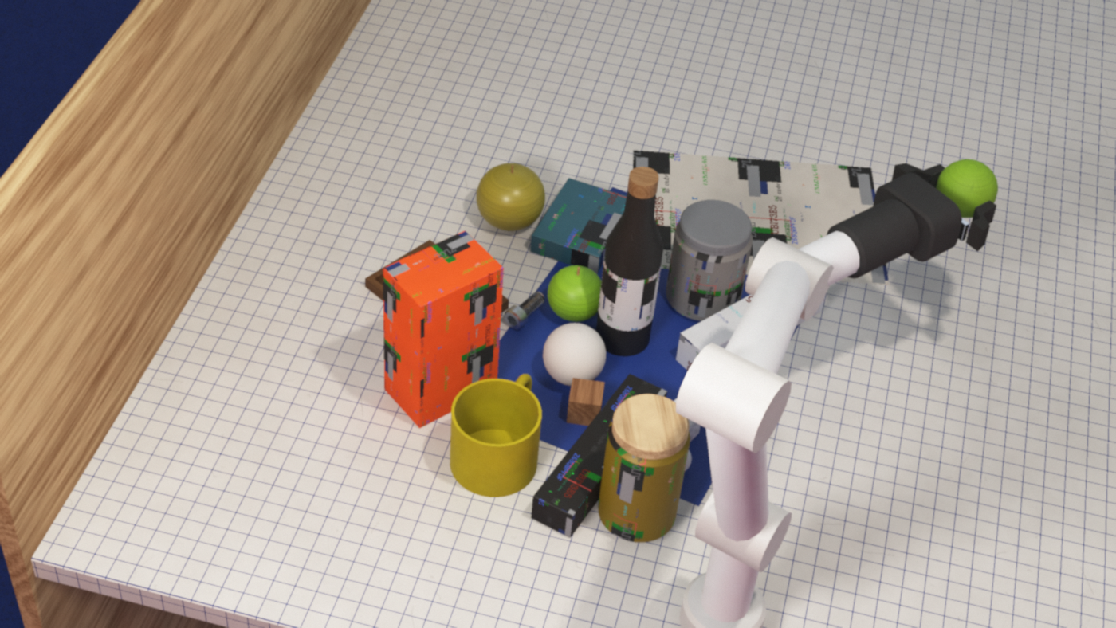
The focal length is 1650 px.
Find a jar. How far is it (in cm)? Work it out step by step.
Position in the image: (643, 468)
Endpoints: (604, 462), (683, 473)
Apparent size = √((683 − 604)² + (473 − 462)²) = 80 px
Physical size ≈ 7.5 cm
Distance from the camera = focal length × physical size / apparent size = 1650 × 7.5 / 80 = 154.7 cm
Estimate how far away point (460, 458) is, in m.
1.622
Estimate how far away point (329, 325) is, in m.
1.794
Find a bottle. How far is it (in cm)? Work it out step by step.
Position in the image: (631, 270)
Endpoints: (604, 257), (660, 264)
Apparent size = √((660 − 604)² + (264 − 257)²) = 56 px
Physical size ≈ 5.9 cm
Distance from the camera = focal length × physical size / apparent size = 1650 × 5.9 / 56 = 173.8 cm
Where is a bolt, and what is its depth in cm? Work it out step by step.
Position in the image: (523, 311)
Endpoints: (508, 324), (541, 292)
Apparent size = √((541 − 508)² + (324 − 292)²) = 46 px
Physical size ≈ 5.1 cm
Distance from the camera = focal length × physical size / apparent size = 1650 × 5.1 / 46 = 182.9 cm
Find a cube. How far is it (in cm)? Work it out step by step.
Position in the image: (584, 401)
Endpoints: (582, 424), (588, 380)
Apparent size = √((588 − 582)² + (424 − 380)²) = 44 px
Physical size ≈ 4.5 cm
Distance from the camera = focal length × physical size / apparent size = 1650 × 4.5 / 44 = 168.8 cm
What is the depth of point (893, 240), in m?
1.610
